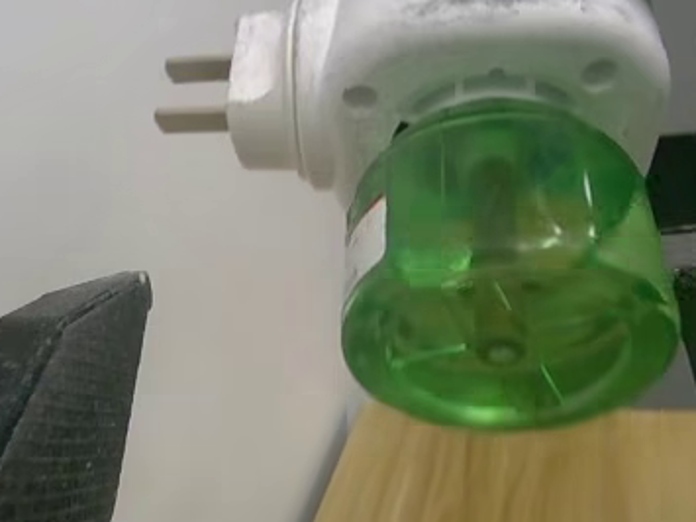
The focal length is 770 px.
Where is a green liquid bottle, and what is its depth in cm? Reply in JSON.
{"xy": [510, 305], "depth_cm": 9.4}
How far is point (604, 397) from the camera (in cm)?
10.1
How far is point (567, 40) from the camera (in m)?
0.094
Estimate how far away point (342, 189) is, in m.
0.115
